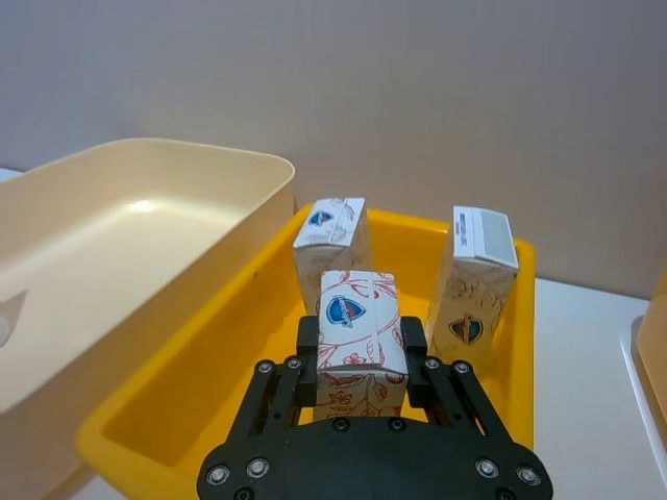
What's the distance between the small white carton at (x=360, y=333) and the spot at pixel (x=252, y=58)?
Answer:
I'd say 30.9 cm.
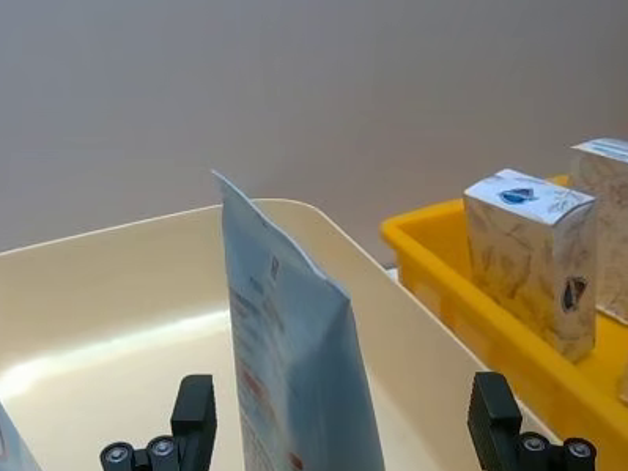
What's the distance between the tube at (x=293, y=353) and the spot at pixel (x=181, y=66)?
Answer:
I'd say 27.8 cm.
